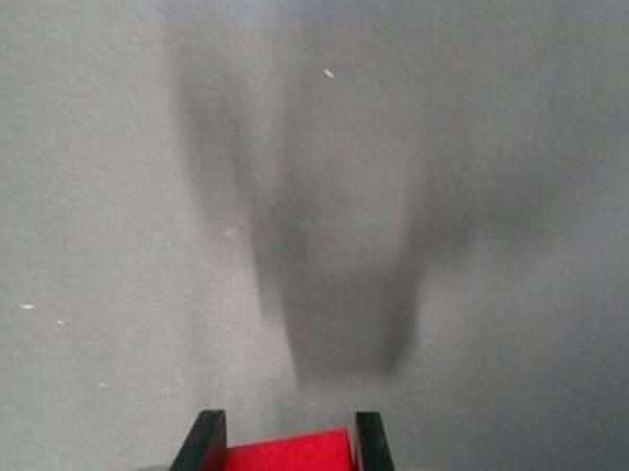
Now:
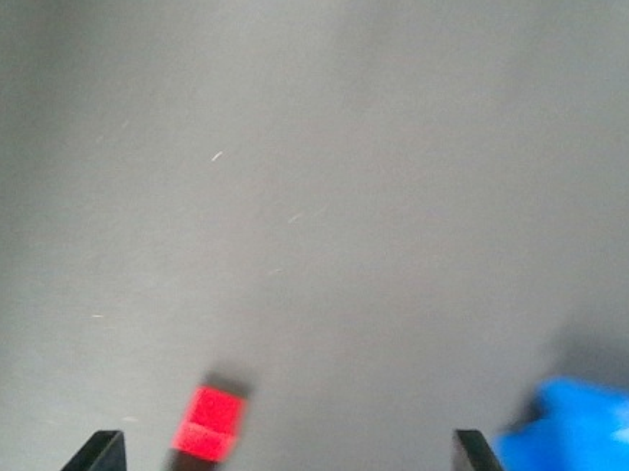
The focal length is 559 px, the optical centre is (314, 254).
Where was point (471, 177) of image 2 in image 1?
out of view
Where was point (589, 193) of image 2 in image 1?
out of view
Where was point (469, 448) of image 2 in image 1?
on the gripper
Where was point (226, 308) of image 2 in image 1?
[268, 194]
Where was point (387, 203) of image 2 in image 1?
out of view
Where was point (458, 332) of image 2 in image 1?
out of view
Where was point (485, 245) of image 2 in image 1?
out of view
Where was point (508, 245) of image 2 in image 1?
out of view
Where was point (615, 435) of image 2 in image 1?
out of view
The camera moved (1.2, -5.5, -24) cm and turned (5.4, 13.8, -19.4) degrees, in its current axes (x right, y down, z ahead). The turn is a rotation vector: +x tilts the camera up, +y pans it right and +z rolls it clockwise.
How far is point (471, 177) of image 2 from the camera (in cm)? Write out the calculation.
Same point in image 1: out of view, so can't triangulate
Estimated depth ≈ 40.4 cm
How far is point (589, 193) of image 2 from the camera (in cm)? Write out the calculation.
Same point in image 1: out of view, so can't triangulate
Estimated depth ≈ 41.4 cm
